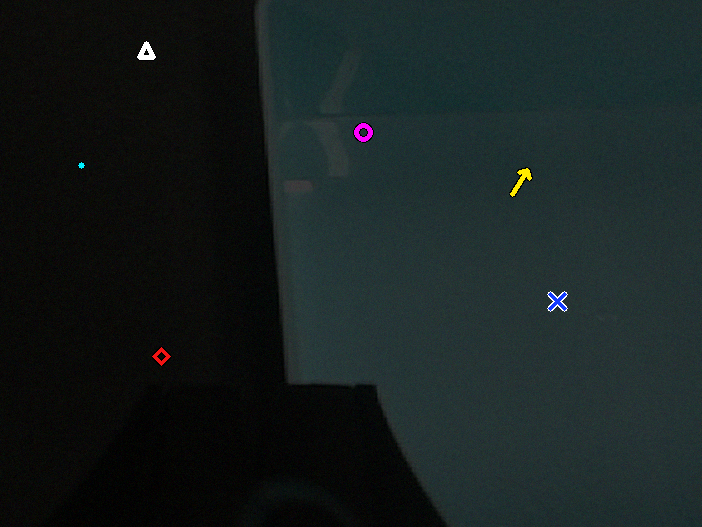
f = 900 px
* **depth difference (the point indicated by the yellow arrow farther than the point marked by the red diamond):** 6.0 cm
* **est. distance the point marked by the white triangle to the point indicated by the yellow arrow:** 19.6 cm
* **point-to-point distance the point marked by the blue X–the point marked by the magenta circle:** 11.9 cm
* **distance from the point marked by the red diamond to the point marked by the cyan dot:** 9.9 cm
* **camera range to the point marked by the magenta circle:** 44.2 cm
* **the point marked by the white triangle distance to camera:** 43.7 cm
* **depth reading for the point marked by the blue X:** 43.2 cm
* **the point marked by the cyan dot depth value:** 41.1 cm
